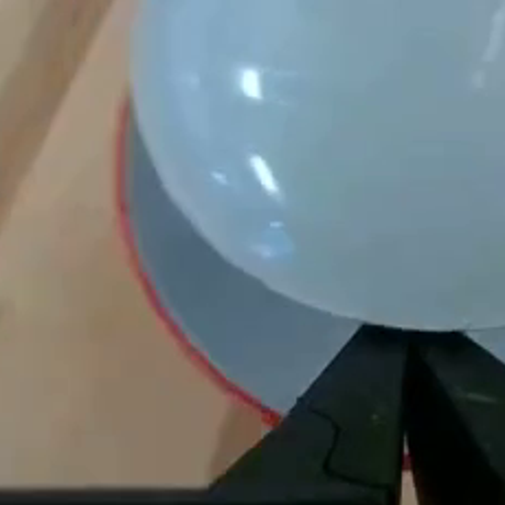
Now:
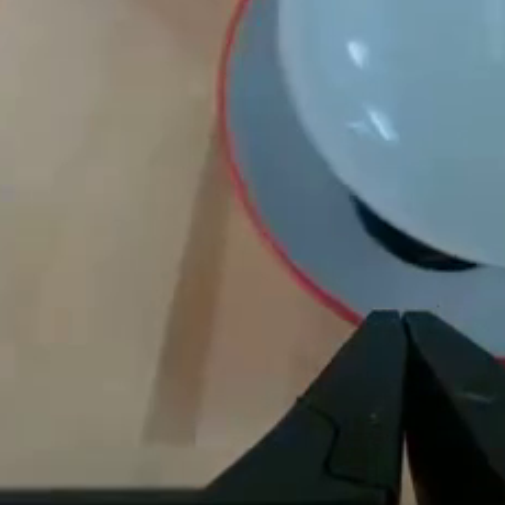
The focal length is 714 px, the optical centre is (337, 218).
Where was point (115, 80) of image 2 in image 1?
hidden
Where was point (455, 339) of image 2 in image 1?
on the gripper
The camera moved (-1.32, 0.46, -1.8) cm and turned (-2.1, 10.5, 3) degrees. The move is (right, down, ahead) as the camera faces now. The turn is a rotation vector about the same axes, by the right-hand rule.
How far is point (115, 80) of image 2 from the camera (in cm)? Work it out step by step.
Match in image 1: hidden, so can't triangulate
Estimated depth ≈ 27.5 cm
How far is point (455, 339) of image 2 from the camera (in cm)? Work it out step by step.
Match in image 1: it moves with the camera, so can't triangulate
Estimated depth ≈ 9.4 cm
